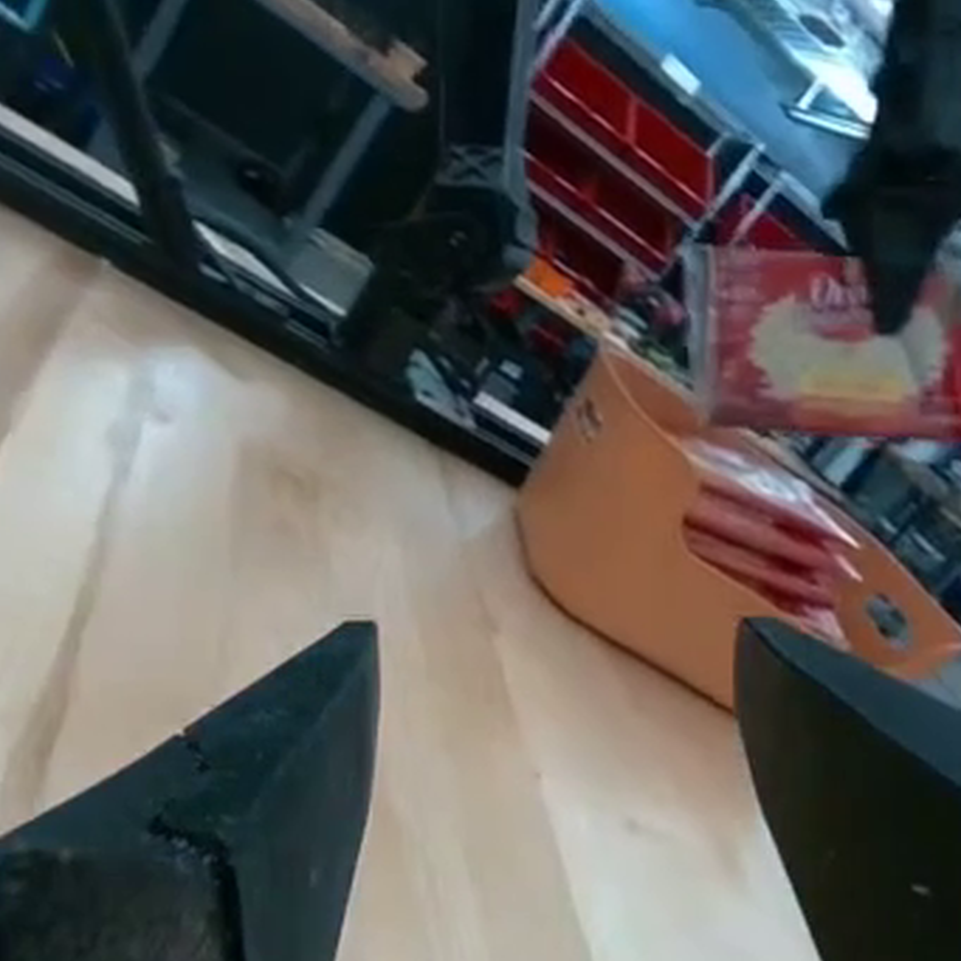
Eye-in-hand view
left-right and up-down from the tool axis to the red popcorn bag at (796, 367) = 168 mm right / 52 mm down
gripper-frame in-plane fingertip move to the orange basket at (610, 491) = 66 mm right / 115 mm down
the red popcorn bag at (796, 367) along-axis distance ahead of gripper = 394 mm
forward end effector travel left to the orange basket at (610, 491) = 367 mm
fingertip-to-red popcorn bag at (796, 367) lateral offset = 168 mm right
